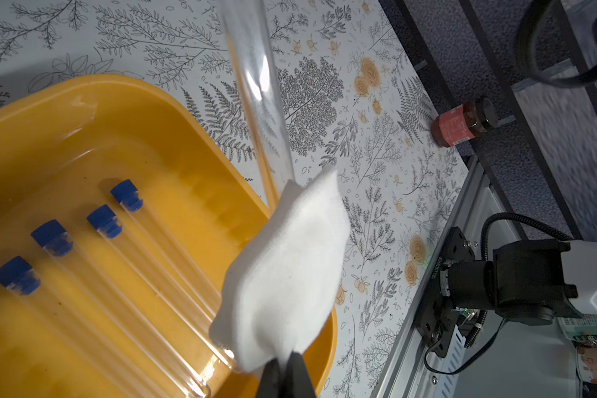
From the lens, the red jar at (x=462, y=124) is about 46 centimetres away.
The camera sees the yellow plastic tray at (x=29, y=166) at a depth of 17 centimetres.
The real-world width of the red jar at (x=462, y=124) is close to 5 centimetres.
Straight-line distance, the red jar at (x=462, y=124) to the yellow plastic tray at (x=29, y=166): 55 centimetres.
